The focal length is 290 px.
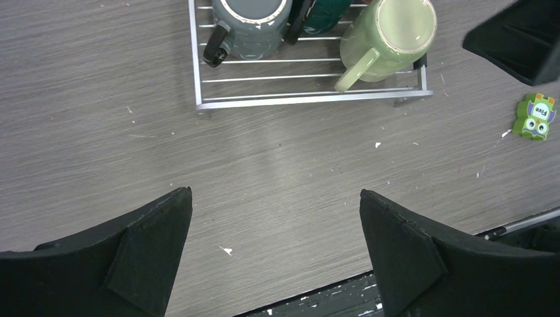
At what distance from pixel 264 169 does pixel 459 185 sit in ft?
1.066

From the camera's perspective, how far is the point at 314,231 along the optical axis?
0.440m

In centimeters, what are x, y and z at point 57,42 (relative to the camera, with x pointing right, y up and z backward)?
(-30.2, 16.0, -38.4)

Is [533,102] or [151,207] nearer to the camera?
[151,207]

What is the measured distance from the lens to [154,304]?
10.6 centimetres

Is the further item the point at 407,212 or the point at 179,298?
the point at 179,298

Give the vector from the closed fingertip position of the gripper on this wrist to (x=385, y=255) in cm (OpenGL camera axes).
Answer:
(4.5, -2.0, 3.6)

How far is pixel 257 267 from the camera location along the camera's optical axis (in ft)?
1.412

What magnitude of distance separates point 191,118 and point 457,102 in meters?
0.424

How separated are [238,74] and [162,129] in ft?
0.441

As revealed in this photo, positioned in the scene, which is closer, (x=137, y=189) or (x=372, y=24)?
(x=372, y=24)

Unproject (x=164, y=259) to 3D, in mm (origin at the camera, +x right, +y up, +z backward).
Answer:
(-47, -40, -115)

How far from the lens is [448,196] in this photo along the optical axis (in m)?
0.467

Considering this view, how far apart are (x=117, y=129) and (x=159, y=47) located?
130mm

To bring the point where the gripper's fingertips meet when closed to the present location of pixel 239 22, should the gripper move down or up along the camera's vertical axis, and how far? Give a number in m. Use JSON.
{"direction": "up", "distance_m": 0.157}

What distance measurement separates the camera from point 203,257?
1.377 feet

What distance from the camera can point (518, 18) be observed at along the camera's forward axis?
0.193 m

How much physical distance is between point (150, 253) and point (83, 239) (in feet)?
0.088

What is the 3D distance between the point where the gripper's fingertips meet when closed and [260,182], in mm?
278

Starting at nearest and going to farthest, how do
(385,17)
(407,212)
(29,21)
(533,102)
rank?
1. (407,212)
2. (385,17)
3. (29,21)
4. (533,102)

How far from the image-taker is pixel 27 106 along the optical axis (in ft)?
1.254

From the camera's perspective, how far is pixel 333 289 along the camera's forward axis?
1.465ft

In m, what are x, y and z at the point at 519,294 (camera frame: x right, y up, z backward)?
(0.046, -0.026, -0.054)

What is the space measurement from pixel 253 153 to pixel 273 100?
97mm

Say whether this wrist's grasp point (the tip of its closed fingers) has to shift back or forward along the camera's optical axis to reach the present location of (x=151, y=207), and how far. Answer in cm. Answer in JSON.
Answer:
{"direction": "back", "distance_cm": 3.6}

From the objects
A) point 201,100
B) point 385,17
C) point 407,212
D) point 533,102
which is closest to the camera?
point 407,212

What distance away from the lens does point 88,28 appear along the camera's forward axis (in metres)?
0.388
